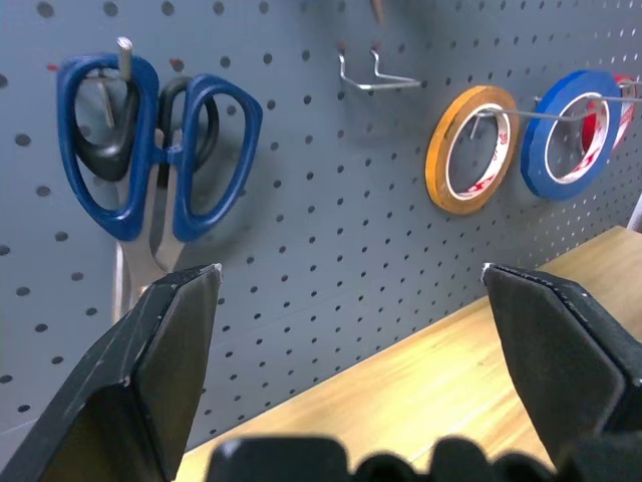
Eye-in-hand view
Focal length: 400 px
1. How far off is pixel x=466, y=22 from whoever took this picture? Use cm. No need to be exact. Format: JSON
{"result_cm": 27}
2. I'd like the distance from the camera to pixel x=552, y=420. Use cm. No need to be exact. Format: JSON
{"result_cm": 8}
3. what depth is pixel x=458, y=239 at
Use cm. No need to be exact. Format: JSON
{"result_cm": 38}
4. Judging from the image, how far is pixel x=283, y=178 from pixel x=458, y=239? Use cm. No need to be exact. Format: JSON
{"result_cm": 21}
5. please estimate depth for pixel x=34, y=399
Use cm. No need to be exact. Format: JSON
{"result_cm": 23}
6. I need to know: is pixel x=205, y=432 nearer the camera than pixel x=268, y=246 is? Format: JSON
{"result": false}
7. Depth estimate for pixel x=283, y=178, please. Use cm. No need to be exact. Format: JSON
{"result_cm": 25}
